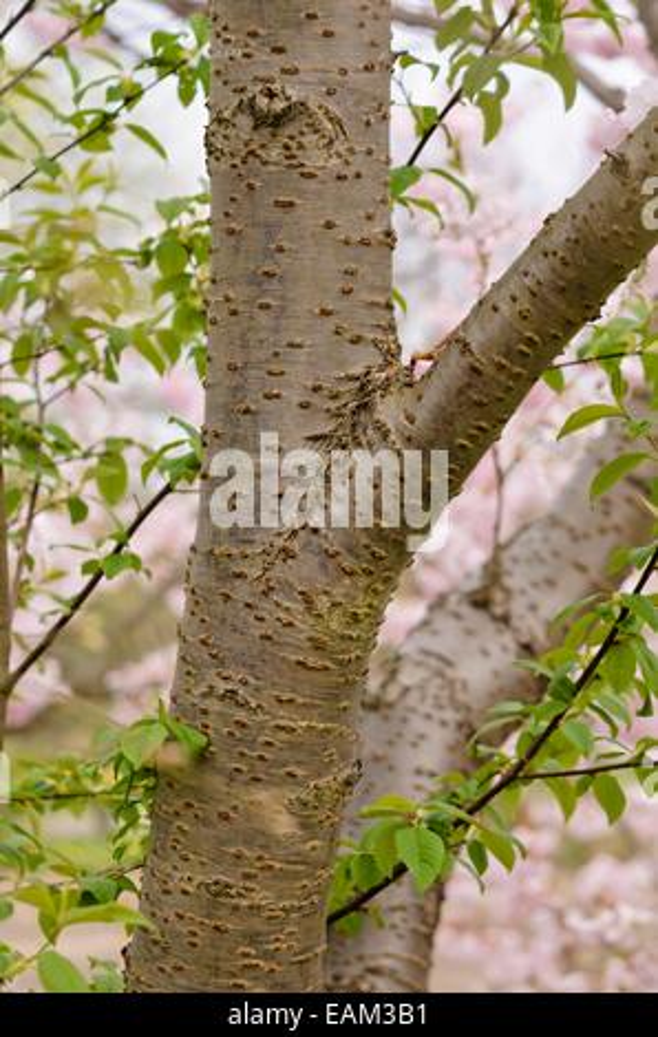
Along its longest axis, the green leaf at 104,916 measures 0.06m.
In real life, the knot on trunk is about 0.11m long.
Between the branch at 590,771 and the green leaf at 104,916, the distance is 0.54m.
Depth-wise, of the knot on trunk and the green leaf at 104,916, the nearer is the green leaf.
